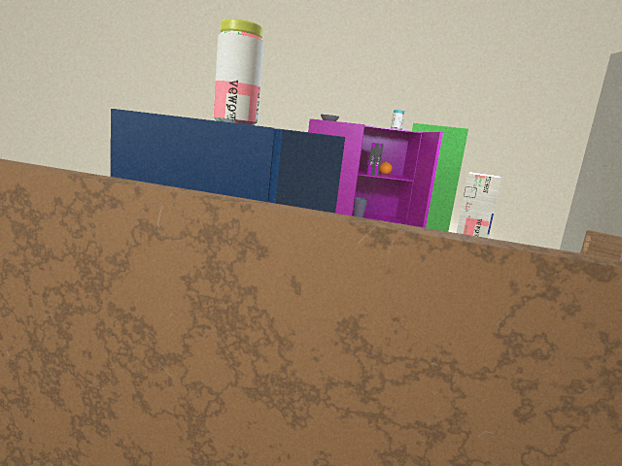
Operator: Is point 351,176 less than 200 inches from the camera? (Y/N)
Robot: Y.
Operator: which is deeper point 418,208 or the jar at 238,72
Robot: Point 418,208.
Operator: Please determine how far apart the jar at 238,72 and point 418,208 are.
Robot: 65.4 inches.
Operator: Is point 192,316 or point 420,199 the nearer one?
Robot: Point 192,316.
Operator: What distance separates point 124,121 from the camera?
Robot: 19.3 inches.
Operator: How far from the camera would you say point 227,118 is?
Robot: 23.3 inches.
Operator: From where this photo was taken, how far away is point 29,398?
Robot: 12.7 inches.
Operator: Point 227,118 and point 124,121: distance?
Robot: 5.8 inches.
